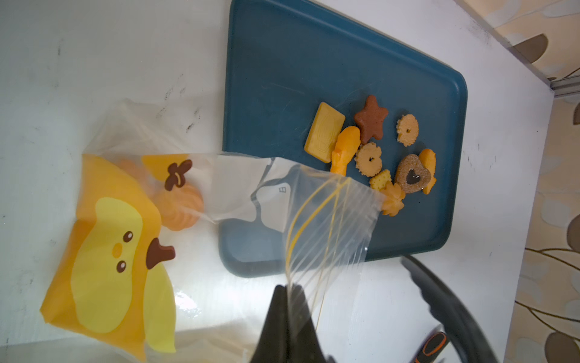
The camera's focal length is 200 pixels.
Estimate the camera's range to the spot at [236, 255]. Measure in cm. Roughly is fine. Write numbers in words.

twenty-one centimetres

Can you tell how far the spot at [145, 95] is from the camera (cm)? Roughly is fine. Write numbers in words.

seventeen centimetres

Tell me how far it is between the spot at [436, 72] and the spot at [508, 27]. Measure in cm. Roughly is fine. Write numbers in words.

twenty-three centimetres

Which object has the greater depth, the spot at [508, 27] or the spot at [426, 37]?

the spot at [508, 27]

